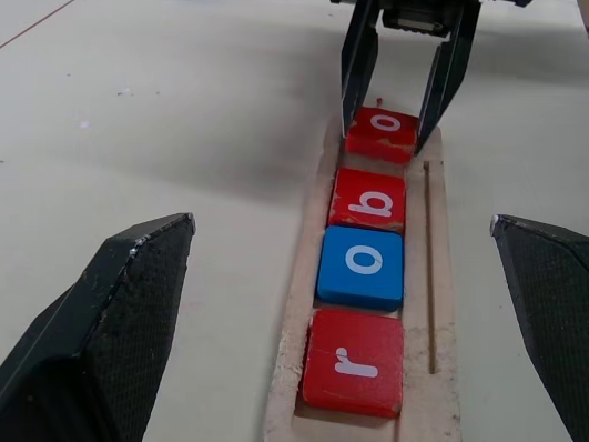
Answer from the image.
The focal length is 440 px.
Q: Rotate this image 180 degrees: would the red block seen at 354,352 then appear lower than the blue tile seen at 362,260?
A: no
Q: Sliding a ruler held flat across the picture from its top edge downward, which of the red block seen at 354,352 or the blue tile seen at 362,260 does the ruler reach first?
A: the blue tile
